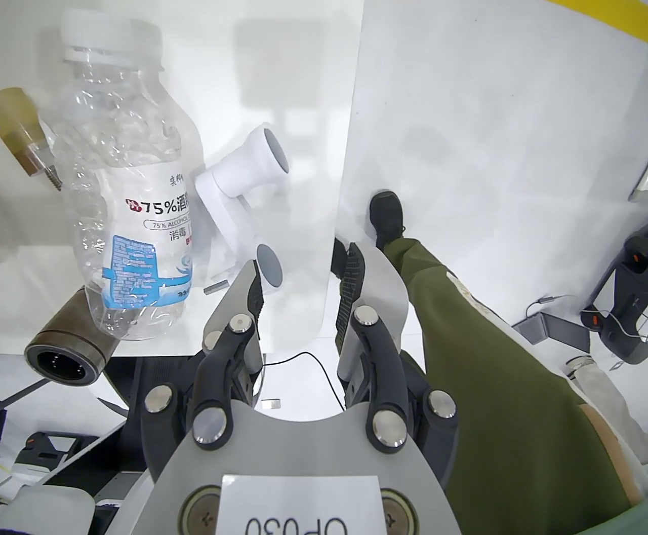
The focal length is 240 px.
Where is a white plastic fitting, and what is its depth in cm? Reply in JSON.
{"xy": [243, 177], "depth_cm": 14.2}
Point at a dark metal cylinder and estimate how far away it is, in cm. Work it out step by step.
Pixel: (66, 345)
Edges: (49, 320), (102, 370)
Size in pixels = √((102 - 49)² + (370 - 320)²) = 73 px
True size ≈ 5.1 cm
Distance = focal length × true size / size in pixels = 240 × 5.1 / 73 = 16.8 cm
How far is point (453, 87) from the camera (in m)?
0.638
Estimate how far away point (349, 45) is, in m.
0.129
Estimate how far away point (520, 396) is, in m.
0.302
